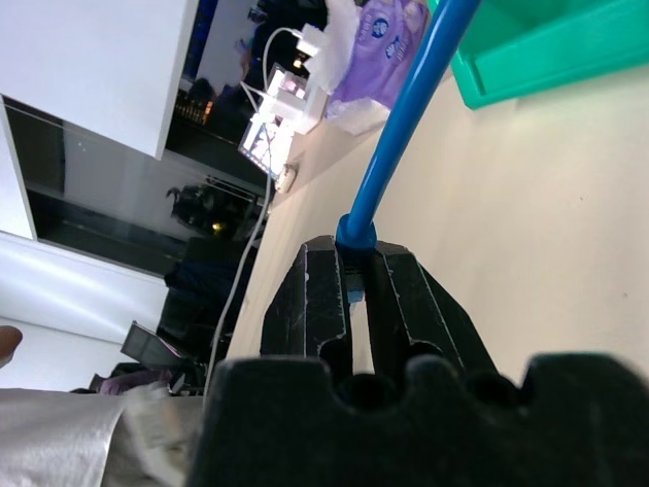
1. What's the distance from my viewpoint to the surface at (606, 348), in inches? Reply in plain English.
The surface at (606, 348) has a depth from the camera of 5.8 in.
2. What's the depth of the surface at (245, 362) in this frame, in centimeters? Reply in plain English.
Along the camera's viewing axis, the surface at (245, 362) is 6.2 cm out.
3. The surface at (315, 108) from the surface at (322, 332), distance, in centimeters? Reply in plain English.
Measured point to point, the surface at (315, 108) and the surface at (322, 332) are 59.3 cm apart.
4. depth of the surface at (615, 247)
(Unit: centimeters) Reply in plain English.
The distance between the lens and the surface at (615, 247) is 15.5 cm.
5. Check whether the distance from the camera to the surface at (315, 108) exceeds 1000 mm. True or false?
false
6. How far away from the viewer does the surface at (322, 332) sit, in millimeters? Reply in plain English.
From where the picture was taken, the surface at (322, 332) is about 68 mm away.
